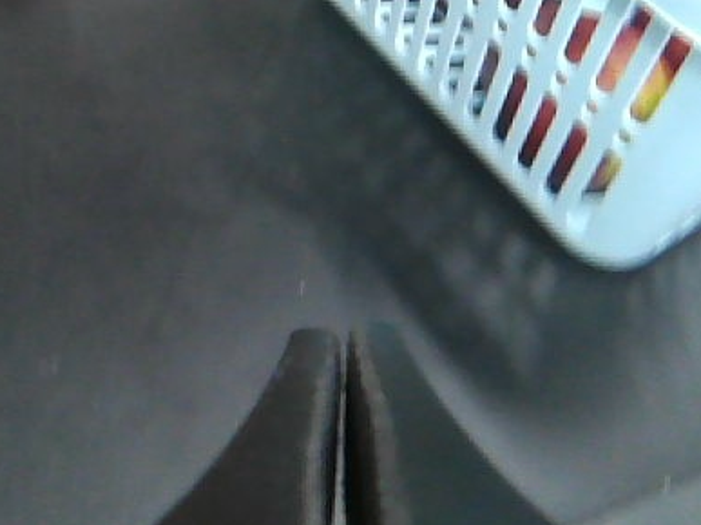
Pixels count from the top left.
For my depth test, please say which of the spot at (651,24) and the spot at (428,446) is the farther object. The spot at (651,24).
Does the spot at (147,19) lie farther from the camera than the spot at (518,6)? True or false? True.
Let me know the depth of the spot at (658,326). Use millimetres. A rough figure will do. 372 mm.
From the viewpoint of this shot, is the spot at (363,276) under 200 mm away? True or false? False.
